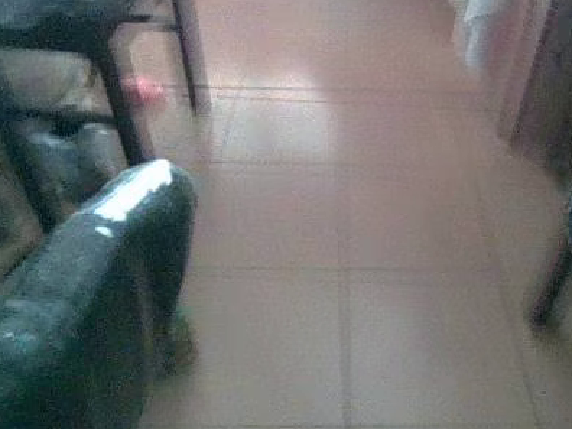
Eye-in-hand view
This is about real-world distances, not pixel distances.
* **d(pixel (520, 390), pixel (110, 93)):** 73.5 cm
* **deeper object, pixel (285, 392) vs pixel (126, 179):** Pixel (285, 392)
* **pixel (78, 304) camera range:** 6.5 cm
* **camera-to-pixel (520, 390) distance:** 84.5 cm
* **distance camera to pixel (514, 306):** 92.9 cm
